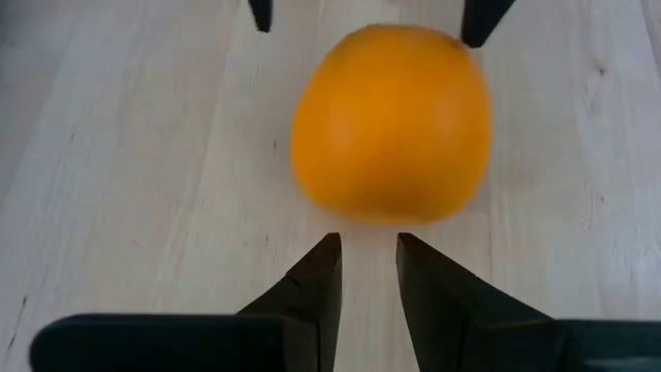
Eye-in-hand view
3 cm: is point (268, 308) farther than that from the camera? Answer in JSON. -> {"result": true}
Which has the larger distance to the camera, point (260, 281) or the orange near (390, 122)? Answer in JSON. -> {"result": "point (260, 281)"}
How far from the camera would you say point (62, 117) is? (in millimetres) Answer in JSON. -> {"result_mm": 175}
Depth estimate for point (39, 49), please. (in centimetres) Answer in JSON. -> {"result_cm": 18.7}
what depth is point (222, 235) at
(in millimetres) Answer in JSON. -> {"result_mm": 159}
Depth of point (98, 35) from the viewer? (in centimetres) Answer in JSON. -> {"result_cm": 19.1}
